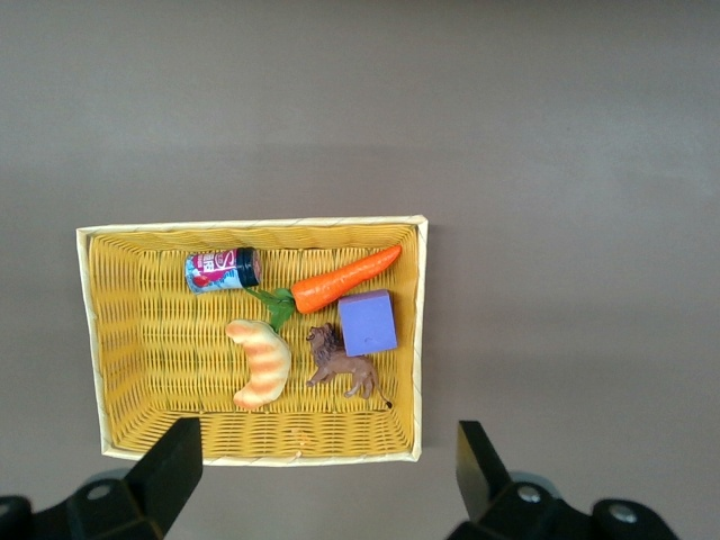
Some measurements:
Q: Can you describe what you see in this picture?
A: A yellow woven basket on a grey surface holds a toy carrot, a croissant, a lion figure, a purple block and a small labelled container with a dark lid, with two black gripper fingers at the bottom edge.
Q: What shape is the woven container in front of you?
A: Rectangular
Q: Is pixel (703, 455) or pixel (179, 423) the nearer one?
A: pixel (179, 423)
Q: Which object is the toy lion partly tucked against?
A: The purple block
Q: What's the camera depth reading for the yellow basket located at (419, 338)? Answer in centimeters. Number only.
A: 46.7
